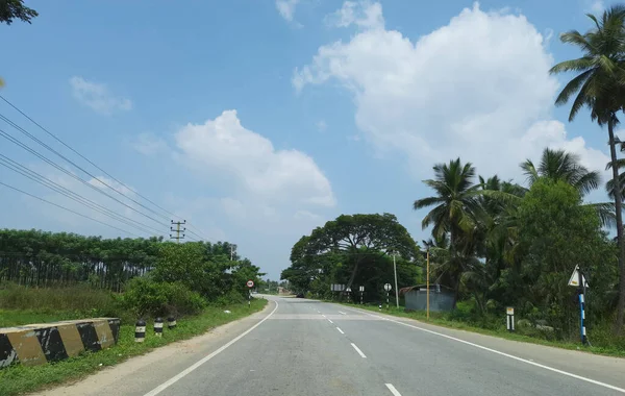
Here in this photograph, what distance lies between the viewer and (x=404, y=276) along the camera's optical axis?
7238 cm

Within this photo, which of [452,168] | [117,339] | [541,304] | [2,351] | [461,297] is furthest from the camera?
[461,297]

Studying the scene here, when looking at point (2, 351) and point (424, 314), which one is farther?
point (424, 314)

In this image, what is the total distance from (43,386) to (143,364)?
9.19 feet

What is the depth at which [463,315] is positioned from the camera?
1460 inches

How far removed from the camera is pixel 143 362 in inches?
414

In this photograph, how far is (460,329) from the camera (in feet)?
77.5

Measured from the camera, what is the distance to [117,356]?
10.7m

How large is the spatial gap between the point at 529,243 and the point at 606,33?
35.3 ft

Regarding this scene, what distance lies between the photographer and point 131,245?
77812 mm

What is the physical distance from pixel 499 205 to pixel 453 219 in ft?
16.7

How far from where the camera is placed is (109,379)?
8.32m

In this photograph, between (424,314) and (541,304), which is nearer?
(541,304)

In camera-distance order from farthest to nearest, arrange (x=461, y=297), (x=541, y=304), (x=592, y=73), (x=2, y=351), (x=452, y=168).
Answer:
(x=461, y=297) > (x=452, y=168) > (x=541, y=304) > (x=592, y=73) > (x=2, y=351)

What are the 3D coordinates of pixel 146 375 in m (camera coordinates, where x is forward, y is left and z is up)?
(8.80, 3.17, -3.39)

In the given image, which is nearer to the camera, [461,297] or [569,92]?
[569,92]

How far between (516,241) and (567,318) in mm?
9874

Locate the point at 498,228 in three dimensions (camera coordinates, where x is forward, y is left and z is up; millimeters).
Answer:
(33188, -13384, -2212)

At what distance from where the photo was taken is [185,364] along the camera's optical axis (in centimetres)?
1030

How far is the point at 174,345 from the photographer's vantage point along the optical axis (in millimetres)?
13992

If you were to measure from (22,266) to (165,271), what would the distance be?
58373mm

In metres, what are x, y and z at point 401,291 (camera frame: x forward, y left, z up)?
(64.12, -12.39, -12.97)

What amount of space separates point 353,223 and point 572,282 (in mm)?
48100
